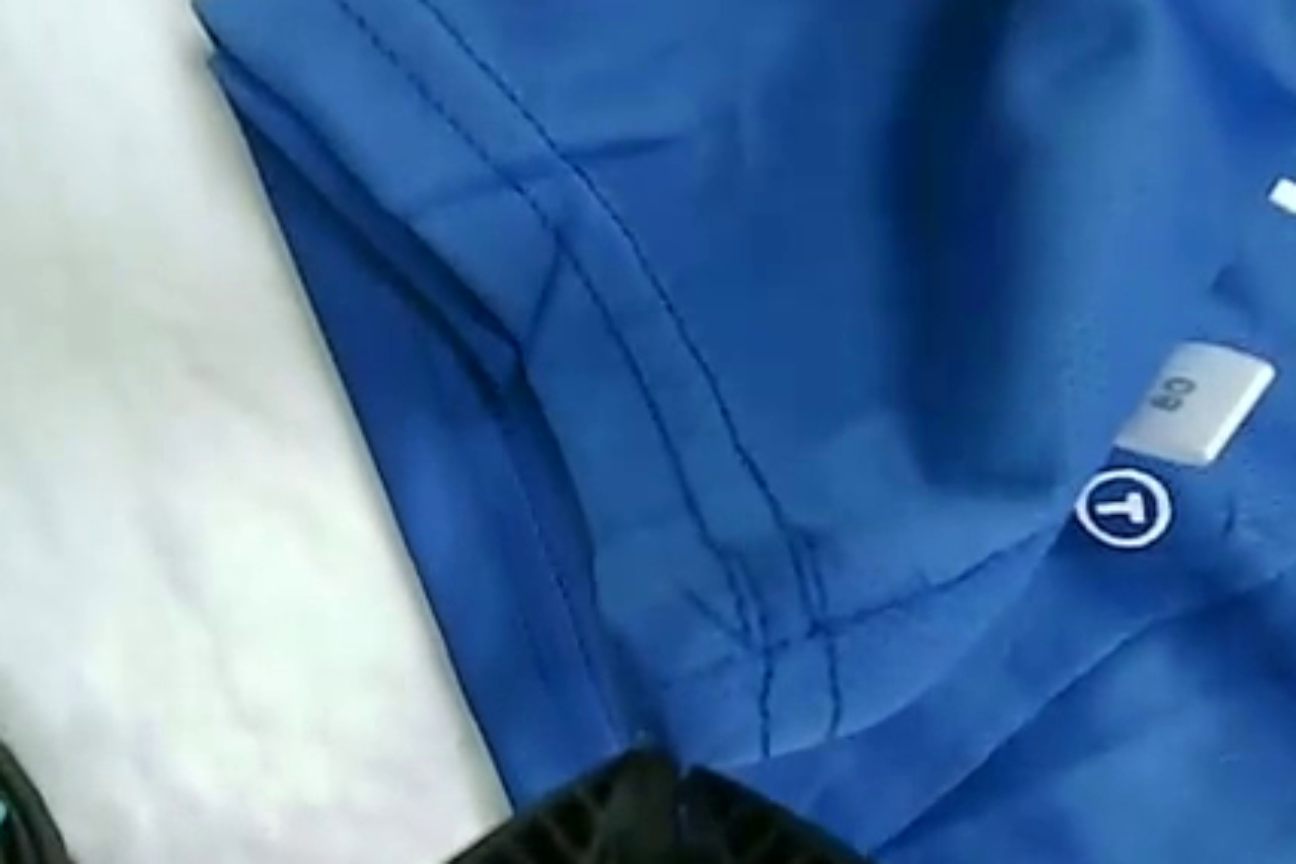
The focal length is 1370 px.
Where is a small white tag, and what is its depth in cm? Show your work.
Pixel: (1209, 390)
Edges: (1162, 457), (1233, 351)
Apparent size = √((1233 − 1162)² + (457 − 351)²) = 128 px
Physical size ≈ 1.7 cm
Distance = focal length × physical size ÷ apparent size = 1370 × 1.7 ÷ 128 = 18.2 cm
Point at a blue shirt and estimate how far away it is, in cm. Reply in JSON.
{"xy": [756, 232], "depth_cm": 18.4}
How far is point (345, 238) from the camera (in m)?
0.185
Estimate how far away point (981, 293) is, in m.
0.178
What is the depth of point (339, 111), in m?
0.176
